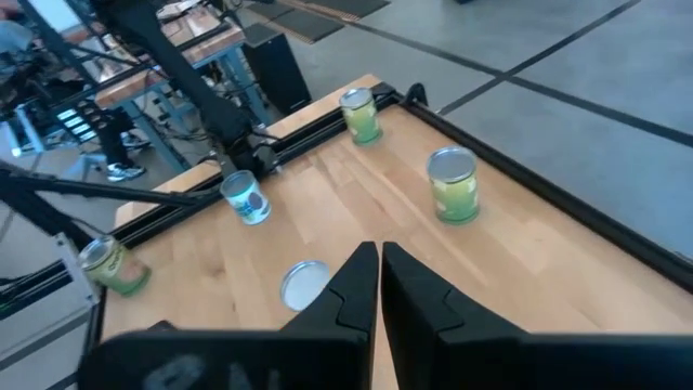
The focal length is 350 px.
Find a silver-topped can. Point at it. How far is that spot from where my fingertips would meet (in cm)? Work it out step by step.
Where the fingertips would meet: at (380, 251), depth ≈ 10.9 cm
Silver-topped can: at (305, 284), depth ≈ 42.0 cm
Forward = object depth − fingertip depth = 42.0 − 10.9 = 31.1 cm
Right of the fingertips ≈ -5.9 cm
Down from the fingertips ≈ 9.2 cm
Straight-line distance = √(forward² + right² + down²) = √(31.1² + (-5.9)² + 9.2²) = 33.0 cm
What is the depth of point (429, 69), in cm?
257.9
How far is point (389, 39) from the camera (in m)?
3.201
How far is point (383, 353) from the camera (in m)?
0.428
